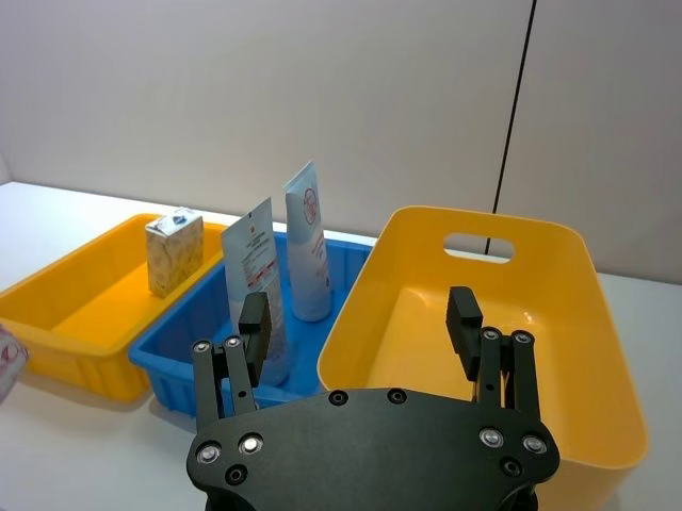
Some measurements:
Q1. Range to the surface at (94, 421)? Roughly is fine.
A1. It's roughly 372 millimeters from the lens.

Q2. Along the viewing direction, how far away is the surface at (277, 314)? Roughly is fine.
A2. I'd say 372 millimeters.

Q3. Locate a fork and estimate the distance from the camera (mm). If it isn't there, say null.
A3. null

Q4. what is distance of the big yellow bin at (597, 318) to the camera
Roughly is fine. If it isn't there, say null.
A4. About 309 millimeters.

